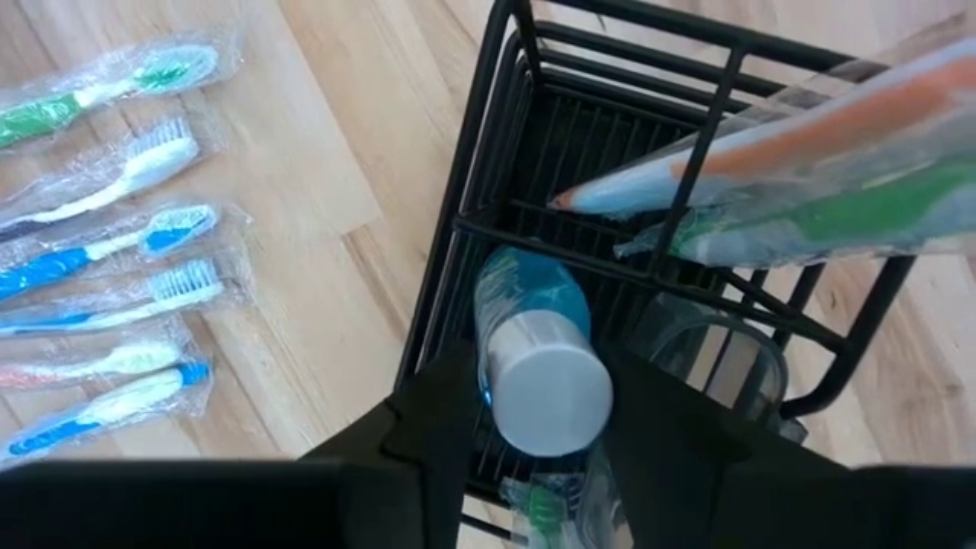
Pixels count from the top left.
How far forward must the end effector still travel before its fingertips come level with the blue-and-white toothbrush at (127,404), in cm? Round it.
9 cm

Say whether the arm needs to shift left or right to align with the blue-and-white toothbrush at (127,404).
left

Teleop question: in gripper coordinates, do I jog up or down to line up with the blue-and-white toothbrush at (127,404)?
down

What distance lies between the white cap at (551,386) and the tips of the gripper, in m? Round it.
0.02 m

